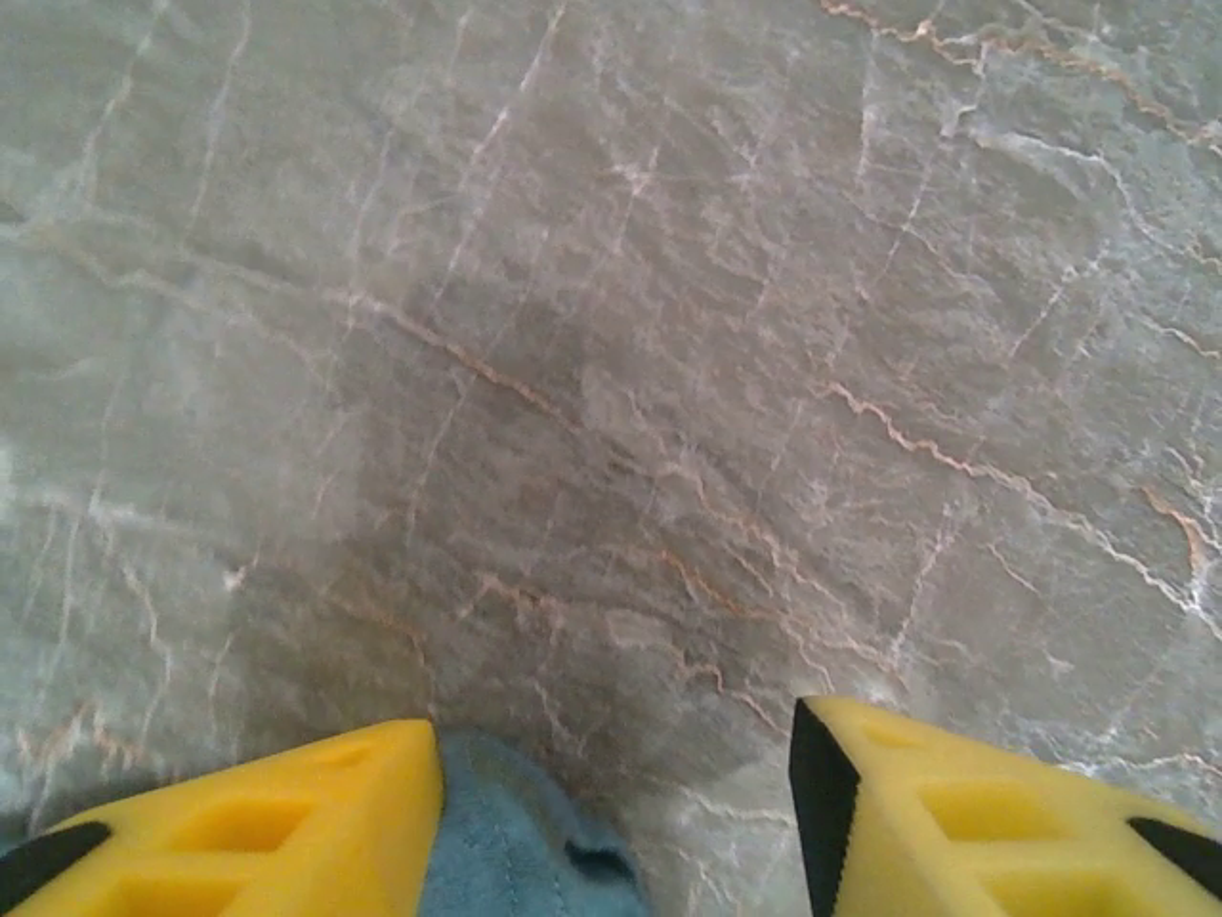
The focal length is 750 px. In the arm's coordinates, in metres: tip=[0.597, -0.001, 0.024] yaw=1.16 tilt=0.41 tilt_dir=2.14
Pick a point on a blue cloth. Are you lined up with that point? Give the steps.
Blue cloth: pixel (520, 851)
Spot straight below the gripper: (601, 719)
Offset right in the image ~ -0.012 m
Offset up in the image ~ -0.014 m
Image right, in the arm's axes = (cos(yaw), sin(yaw)) = (cos(1.16), sin(1.16)) = (0.399, 0.917)
Image up, in the arm's axes = (-sin(yaw), cos(yaw)) = (-0.917, 0.399)
Move = offset right * image right + offset up * image up = -0.012 * (0.399, 0.917) + (-0.014) * (-0.917, 0.399) = (0.008, -0.017) m
New position = tip + move = (0.597, -0.001) + (0.008, -0.017) = (0.605, -0.018) m
Distance to move = sqrt(0.008**2 + (-0.017)**2) = 0.019 m
Lined up (within 0.02 m)? 0.019 < 0.02, so yes
